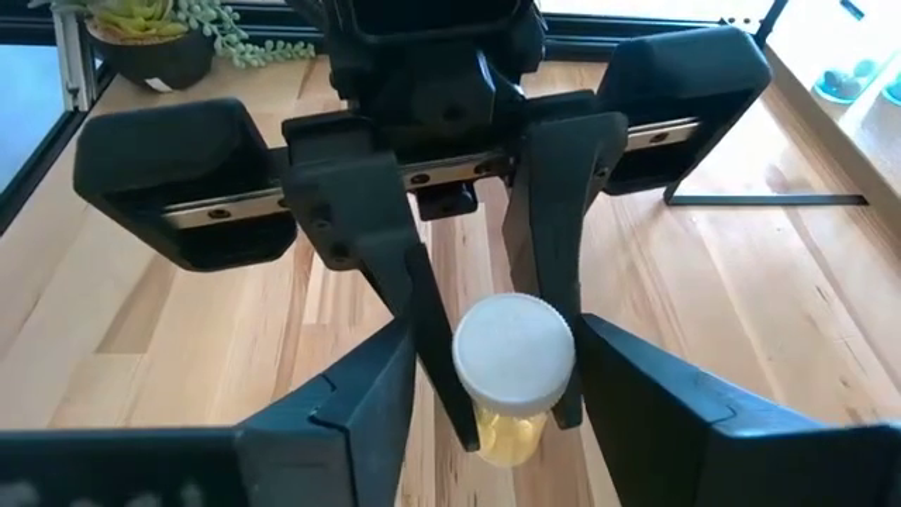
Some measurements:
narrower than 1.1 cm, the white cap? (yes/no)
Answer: No
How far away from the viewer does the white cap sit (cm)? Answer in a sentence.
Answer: From where the picture was taken, the white cap is about 9.9 cm away.
